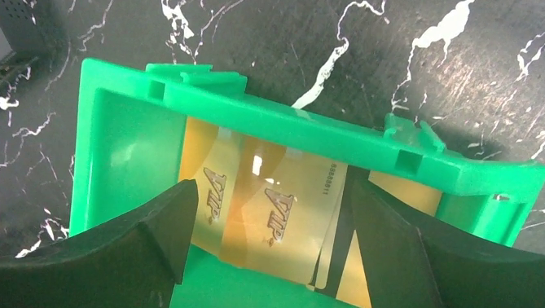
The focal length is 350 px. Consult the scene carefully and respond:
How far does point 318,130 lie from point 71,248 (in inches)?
2.89

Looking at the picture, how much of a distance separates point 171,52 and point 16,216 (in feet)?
0.646

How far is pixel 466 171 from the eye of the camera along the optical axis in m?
0.106

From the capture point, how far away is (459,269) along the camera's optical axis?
63mm

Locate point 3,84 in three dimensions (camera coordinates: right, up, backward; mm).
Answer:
(-194, 50, -254)

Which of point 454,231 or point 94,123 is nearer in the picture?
point 454,231

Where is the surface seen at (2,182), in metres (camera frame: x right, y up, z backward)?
(-0.215, -0.023, -0.282)

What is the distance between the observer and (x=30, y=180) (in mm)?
271

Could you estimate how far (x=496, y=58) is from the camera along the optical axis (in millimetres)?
158

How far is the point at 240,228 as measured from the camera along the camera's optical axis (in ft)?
0.670

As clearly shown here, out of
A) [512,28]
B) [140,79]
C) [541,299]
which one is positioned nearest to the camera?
[541,299]

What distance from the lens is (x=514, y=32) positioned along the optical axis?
154 millimetres

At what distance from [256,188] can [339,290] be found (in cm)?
7.5

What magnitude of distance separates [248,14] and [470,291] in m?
0.170

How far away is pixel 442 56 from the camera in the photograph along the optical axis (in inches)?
6.51

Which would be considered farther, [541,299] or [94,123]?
[94,123]

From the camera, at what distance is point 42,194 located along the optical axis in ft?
0.887
